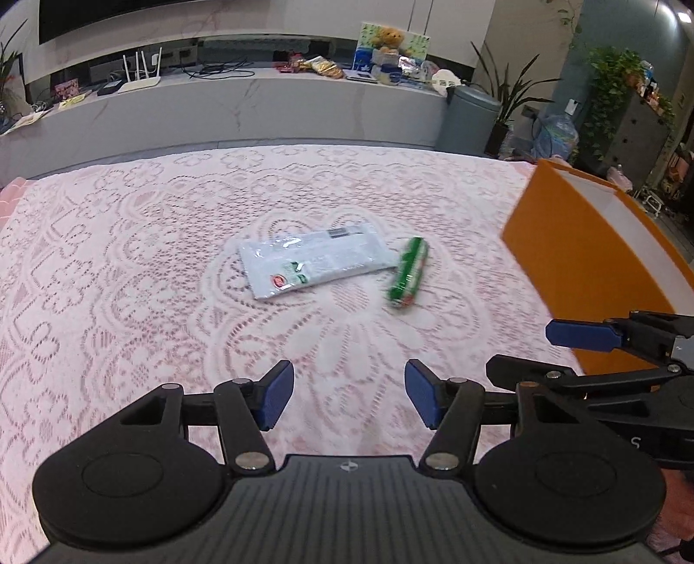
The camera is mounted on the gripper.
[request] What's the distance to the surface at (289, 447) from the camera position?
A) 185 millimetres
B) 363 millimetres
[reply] A) 185 millimetres
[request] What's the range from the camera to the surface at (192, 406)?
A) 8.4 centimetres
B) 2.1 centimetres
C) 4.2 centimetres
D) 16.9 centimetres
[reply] A) 8.4 centimetres
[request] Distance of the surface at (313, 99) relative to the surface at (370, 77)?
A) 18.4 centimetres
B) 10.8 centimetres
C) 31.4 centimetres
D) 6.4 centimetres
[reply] C) 31.4 centimetres
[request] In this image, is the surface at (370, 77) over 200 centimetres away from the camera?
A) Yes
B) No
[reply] B) No
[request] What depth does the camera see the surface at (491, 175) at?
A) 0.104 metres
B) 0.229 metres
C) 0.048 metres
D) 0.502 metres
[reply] D) 0.502 metres
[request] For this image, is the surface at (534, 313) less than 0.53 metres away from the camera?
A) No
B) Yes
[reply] B) Yes
